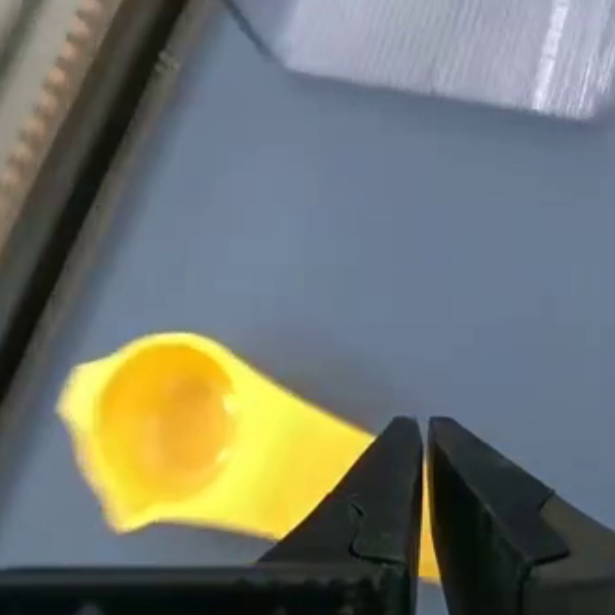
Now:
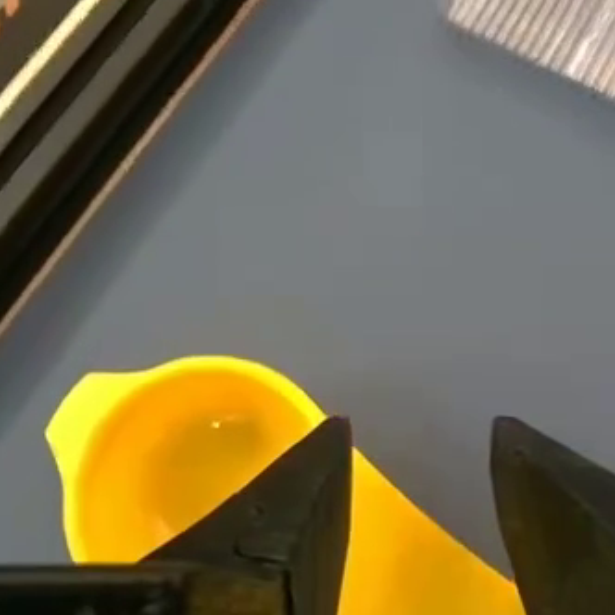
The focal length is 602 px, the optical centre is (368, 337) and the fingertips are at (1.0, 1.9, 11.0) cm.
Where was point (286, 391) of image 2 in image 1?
[216, 355]
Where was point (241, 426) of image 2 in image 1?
[192, 382]
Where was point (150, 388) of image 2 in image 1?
[127, 365]
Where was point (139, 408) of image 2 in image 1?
[122, 381]
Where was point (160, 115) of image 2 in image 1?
[104, 178]
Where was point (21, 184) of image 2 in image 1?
[34, 243]
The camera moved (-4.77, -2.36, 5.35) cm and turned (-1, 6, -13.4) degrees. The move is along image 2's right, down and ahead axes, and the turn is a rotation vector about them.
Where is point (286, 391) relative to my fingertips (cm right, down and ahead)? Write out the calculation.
Same point in image 1: (216, 355)
Lens distortion: small
Without the rotation = (216, 355) rotated by (1, -6, 13.4) degrees = (149, 301)
Disparity in x = 149 - 286 = -137 px
Pixels from centre = 149 - 368 = -219 px
Depth = (focal length * move right - pixels from centre * move ahead) / disparity = (602 * (-4.77) - (-219) * 5.35) / (-137) = (-2871.54 - (-1171.65)) / (-137) = -1699.89 / (-137) = 12.4 cm
Right of the camera = (x - centre x) * depth / focal length = (286 - 368) * 12.4 / 602 = -1.7 cm
Down from the camera = (y - centre y) * depth / focal length = (391 - 337) * 12.4 / 602 = 1.1 cm
Offset = (right, down, depth) - fingertips = (-1.7, 1.1, 12.4) - (1.0, 1.9, 11.0) = (-2.7, -0.8, 1.4) cm
Is that point where the fingertips would close? no
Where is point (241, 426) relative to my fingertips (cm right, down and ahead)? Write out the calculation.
Same point in image 1: (192, 382)
Lens distortion: small
Without the rotation = (192, 382) rotated by (1, -6, 13.4) degrees = (117, 322)
Disparity in x = 117 - 241 = -124 px
Pixels from centre = 117 - 368 = -251 px
Depth = (focal length * move right - pixels from centre * move ahead) / disparity = (602 * (-4.77) - (-251) * 5.35) / (-124) = (-2871.54 - (-1342.85)) / (-124) = -1528.69 / (-124) = 12.3 cm
Right of the camera = (x - centre x) * depth / focal length = (241 - 368) * 12.3 / 602 = -2.6 cm
Down from the camera = (y - centre y) * depth / focal length = (426 - 337) * 12.3 / 602 = 1.8 cm
Offset = (right, down, depth) - fingertips = (-2.6, 1.8, 12.3) - (1.0, 1.9, 11.0) = (-3.6, -0.1, 1.3) cm
Is that point where the fingertips would close? maybe
